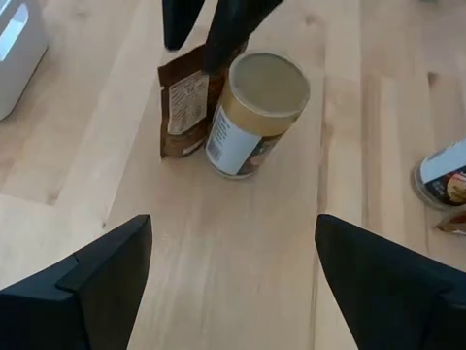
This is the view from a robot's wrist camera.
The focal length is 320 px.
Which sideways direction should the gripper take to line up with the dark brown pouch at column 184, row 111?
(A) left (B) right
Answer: A
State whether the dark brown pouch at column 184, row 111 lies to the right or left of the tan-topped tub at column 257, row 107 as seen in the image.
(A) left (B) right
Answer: A
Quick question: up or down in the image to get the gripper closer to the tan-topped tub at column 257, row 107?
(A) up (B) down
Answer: A
